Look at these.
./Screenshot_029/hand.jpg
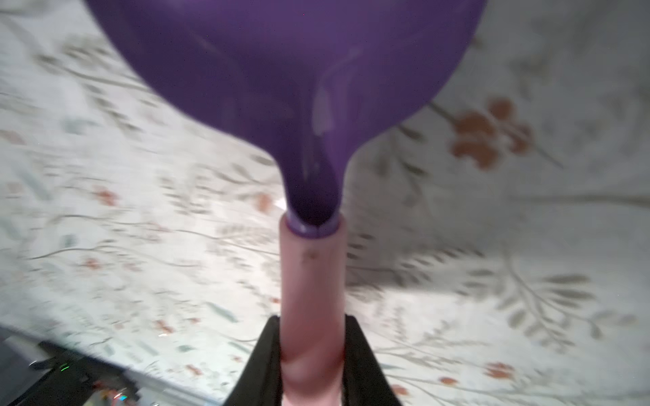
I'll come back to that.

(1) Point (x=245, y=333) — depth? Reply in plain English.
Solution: Approximately 16.0 centimetres.
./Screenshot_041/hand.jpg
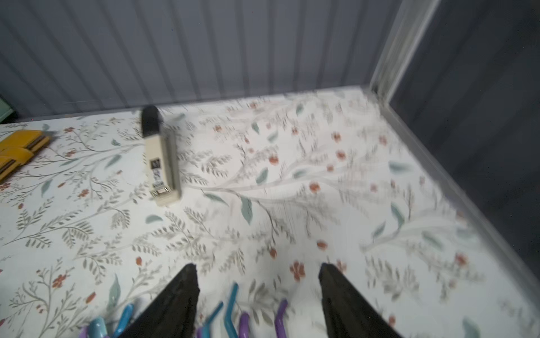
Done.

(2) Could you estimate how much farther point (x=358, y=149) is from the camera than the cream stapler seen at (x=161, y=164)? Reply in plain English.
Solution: Just about 6.4 centimetres.
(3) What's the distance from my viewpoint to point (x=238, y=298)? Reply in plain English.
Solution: About 19.8 centimetres.
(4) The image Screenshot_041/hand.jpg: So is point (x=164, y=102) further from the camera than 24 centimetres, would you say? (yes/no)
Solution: yes
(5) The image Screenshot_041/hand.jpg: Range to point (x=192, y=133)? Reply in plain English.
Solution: 35.6 centimetres or so.
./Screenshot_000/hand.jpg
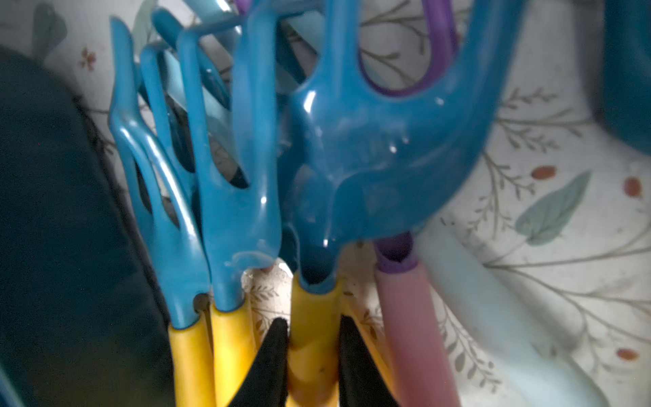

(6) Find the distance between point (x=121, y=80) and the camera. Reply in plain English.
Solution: It's about 8.0 centimetres away.
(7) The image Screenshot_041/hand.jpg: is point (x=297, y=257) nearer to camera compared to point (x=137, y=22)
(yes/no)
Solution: yes
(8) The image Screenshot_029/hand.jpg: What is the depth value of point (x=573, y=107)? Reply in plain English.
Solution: I'd say 5.7 centimetres.
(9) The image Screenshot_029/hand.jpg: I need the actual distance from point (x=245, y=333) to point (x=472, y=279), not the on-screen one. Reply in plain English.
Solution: That's roughly 14.4 centimetres.
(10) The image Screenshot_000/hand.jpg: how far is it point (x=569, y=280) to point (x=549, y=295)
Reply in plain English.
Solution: It's about 0.9 centimetres.
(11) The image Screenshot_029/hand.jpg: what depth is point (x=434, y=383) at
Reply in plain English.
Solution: Roughly 12.8 centimetres.
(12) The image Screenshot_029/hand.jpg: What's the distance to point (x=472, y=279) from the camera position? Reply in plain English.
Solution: It's roughly 8.9 centimetres from the lens.
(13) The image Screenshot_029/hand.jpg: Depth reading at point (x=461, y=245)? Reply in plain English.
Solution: It's 8.3 centimetres away.
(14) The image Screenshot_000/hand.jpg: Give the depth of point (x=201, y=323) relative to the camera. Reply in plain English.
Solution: It's roughly 12.0 centimetres from the lens.
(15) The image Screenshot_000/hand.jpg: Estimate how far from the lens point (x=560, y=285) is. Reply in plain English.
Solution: Its depth is about 10.0 centimetres.
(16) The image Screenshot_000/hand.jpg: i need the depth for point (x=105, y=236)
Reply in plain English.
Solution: Somewhere near 11.4 centimetres.
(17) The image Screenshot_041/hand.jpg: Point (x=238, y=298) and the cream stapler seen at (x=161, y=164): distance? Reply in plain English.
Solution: Close to 18.3 centimetres.
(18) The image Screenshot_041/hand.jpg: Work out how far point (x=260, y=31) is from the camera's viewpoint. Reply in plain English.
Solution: I'd estimate 36.8 centimetres.
